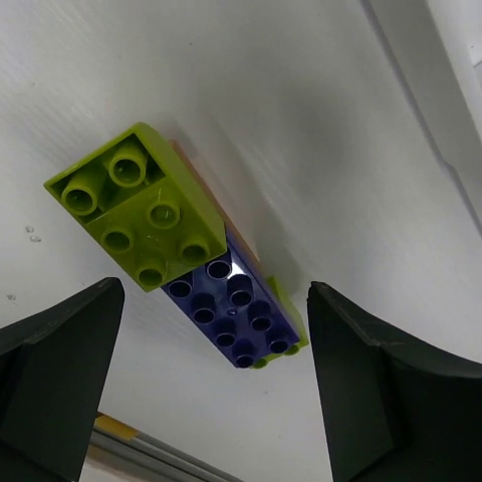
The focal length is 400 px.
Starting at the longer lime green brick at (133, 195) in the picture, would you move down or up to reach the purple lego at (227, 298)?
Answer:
Down.
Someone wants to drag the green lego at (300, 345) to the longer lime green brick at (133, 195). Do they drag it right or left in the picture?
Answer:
Left.
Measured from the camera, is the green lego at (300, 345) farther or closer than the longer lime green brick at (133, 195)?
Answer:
Farther.
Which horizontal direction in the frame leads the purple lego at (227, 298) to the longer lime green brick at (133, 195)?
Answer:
Left.
